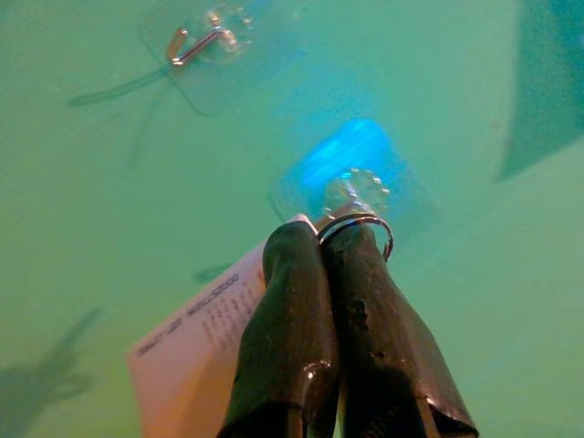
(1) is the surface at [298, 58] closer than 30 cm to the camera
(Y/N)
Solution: Y
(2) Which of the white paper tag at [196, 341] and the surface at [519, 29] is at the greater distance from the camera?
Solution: the surface at [519, 29]
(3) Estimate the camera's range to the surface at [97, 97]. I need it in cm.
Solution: 13.9 cm
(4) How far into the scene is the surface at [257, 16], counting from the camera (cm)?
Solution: 14.2 cm
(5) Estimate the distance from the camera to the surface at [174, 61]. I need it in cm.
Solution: 14.0 cm
